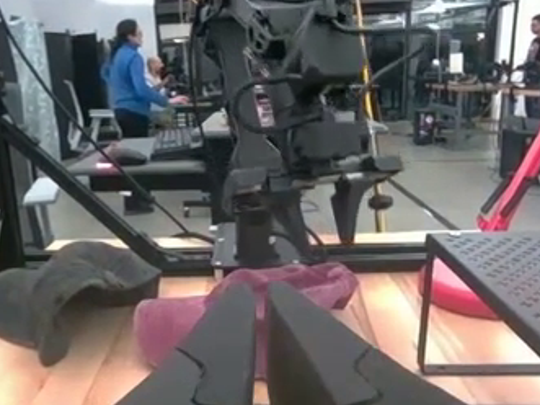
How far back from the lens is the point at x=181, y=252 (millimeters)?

788

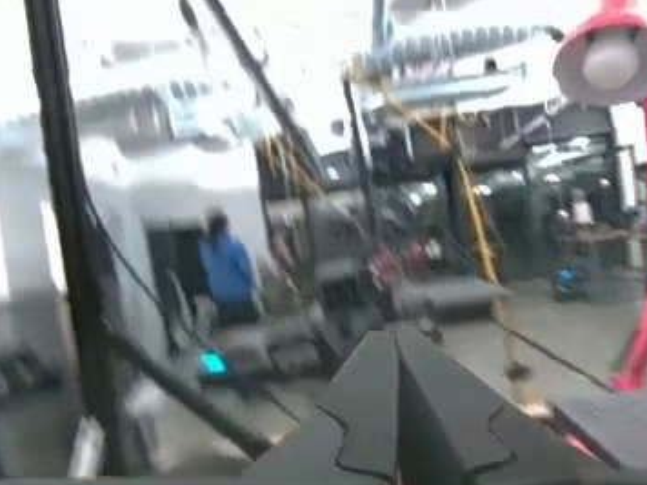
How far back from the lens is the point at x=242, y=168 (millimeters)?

4820

